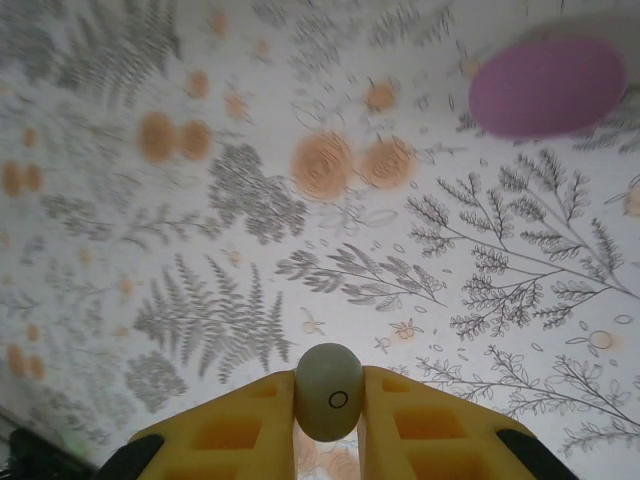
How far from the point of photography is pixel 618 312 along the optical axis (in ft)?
0.595

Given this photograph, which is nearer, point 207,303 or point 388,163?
point 388,163

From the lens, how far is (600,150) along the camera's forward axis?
178mm

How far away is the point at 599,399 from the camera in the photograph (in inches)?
7.41

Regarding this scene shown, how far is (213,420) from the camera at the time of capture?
0.230 feet

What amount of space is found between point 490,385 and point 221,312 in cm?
18.7

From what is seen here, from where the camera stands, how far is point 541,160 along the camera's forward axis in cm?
18.9

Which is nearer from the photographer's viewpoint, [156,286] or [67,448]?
[156,286]

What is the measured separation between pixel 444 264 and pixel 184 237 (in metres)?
0.194

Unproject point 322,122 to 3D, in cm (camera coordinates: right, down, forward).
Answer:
(0.0, -7.2, 23.9)

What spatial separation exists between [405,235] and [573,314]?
9.2cm

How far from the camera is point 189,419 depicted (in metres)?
0.068

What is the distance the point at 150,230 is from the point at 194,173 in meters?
0.067

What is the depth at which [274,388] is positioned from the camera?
8.1cm

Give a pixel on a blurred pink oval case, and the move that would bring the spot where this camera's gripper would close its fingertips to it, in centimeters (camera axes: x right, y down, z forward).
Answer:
(546, 85), offset (9.4, -10.1, 7.1)

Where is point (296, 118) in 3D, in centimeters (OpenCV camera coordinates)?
(-1.7, -7.7, 24.7)

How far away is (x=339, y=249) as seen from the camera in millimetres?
243

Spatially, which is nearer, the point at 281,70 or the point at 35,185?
the point at 281,70
